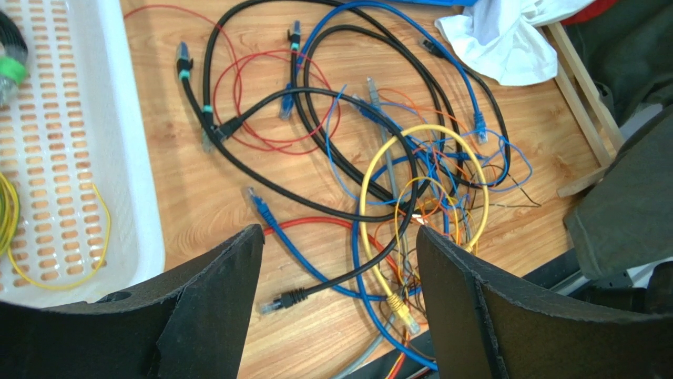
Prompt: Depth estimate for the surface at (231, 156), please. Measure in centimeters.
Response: I'd estimate 30.9cm.

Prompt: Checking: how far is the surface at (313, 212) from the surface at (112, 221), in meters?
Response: The distance is about 0.177m.

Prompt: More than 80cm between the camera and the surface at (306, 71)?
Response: no

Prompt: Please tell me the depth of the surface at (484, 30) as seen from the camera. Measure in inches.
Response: The surface at (484, 30) sits about 19.5in away.

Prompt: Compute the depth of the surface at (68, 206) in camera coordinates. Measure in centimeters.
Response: The camera is 27.3cm from the surface at (68, 206).

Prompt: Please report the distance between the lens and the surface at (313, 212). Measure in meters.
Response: It's 0.355m away.

